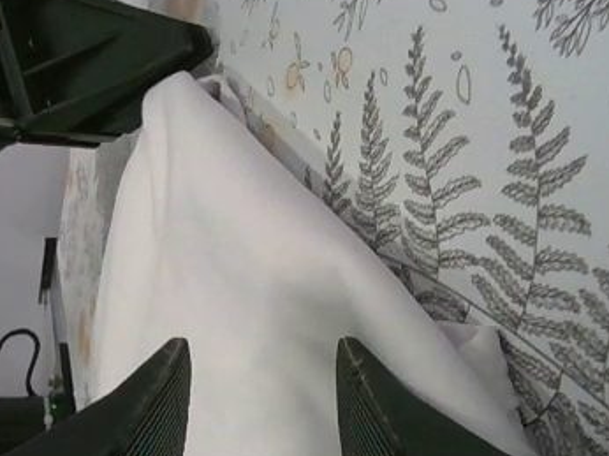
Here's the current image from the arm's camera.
The estimated depth of the surface at (122, 81) from the camera is 293 mm.
The estimated depth of the surface at (379, 76) from the camera is 170 mm.
Between the surface at (372, 51) and the surface at (176, 423), the lens is nearest to the surface at (176, 423).
Measured in 3D, the distance from the surface at (504, 22) to the surface at (122, 81) is 199 mm.
The surface at (504, 22) appears at a camera distance of 131 mm.
In this image, the depth of the surface at (511, 60) is roughly 128 mm.
